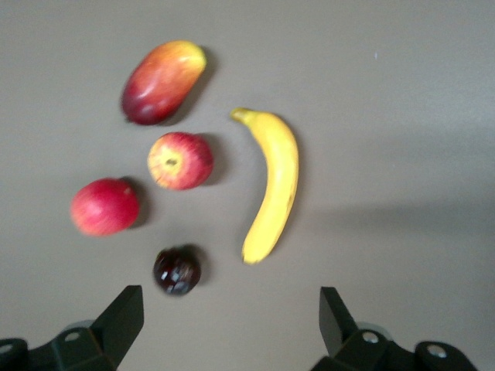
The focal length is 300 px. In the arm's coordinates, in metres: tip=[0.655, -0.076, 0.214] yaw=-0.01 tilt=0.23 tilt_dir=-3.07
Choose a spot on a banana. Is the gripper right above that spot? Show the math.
Banana: at (275, 139)
Spot straight below the gripper: (278, 225)
Error right in the image ≈ -0.002 m
Error up in the image ≈ 0.098 m
Image right, in the arm's axes = (cos(yaw), sin(yaw)) = (cos(-0.01), sin(-0.01)) = (1.000, -0.010)
Image up, in the arm's axes = (-sin(yaw), cos(yaw)) = (0.010, 1.000)
Move = error right · image right + error up · image up = -0.002 · (1.000, -0.010) + 0.098 · (0.010, 1.000) = (-0.001, 0.098) m
Goal = tip + move = (0.655, -0.076) + (-0.001, 0.098) = (0.654, 0.022) m
Length of the move = √((-0.001)² + 0.098²) = 0.098 m
Lined up (within 0.02 m)? 0.098 ≥ 0.02, so no
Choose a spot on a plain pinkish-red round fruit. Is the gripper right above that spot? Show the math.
Plain pinkish-red round fruit: at (105, 206)
Spot straight below the gripper: (278, 225)
Error right in the image ≈ -0.207 m
Error up in the image ≈ 0.022 m
Image right, in the arm's axes = (cos(yaw), sin(yaw)) = (cos(-0.01), sin(-0.01)) = (1.000, -0.010)
Image up, in the arm's axes = (-sin(yaw), cos(yaw)) = (0.010, 1.000)
Move = error right · image right + error up · image up = -0.207 · (1.000, -0.010) + 0.022 · (0.010, 1.000) = (-0.207, 0.024) m
Goal = tip + move = (0.655, -0.076) + (-0.207, 0.024) = (0.448, -0.052) m
Length of the move = √((-0.207)² + 0.024²) = 0.208 m
Lined up (within 0.02 m)? 0.208 ≥ 0.02, so no
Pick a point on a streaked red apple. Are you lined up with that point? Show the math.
Streaked red apple: at (179, 158)
Spot straight below the gripper: (278, 225)
Error right in the image ≈ -0.105 m
Error up in the image ≈ 0.079 m
Image right, in the arm's axes = (cos(yaw), sin(yaw)) = (cos(-0.01), sin(-0.01)) = (1.000, -0.010)
Image up, in the arm's axes = (-sin(yaw), cos(yaw)) = (0.010, 1.000)
Move = error right · image right + error up · image up = -0.105 · (1.000, -0.010) + 0.079 · (0.010, 1.000) = (-0.104, 0.080) m
Goal = tip + move = (0.655, -0.076) + (-0.104, 0.080) = (0.551, 0.004) m
Length of the move = √((-0.104)² + 0.080²) = 0.131 m
Lined up (within 0.02 m)? 0.131 ≥ 0.02, so no
